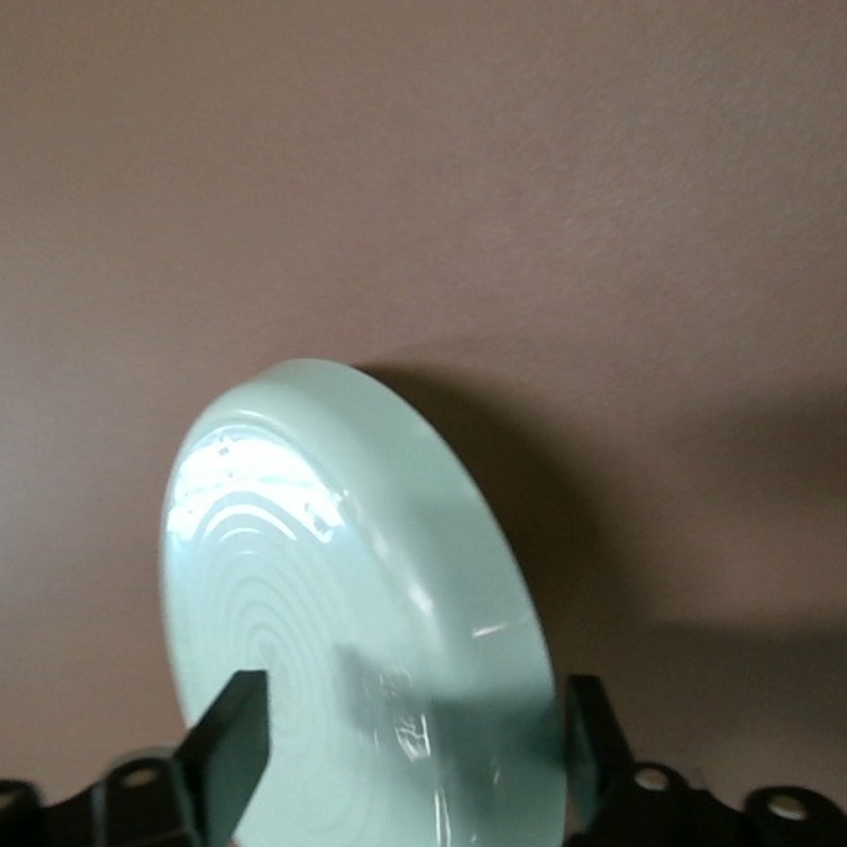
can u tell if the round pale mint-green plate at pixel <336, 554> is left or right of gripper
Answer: left
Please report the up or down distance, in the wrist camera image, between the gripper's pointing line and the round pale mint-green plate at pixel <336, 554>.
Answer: up: 0.036 metres
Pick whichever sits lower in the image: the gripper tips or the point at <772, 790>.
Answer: the point at <772, 790>
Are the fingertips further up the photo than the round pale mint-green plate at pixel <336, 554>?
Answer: no
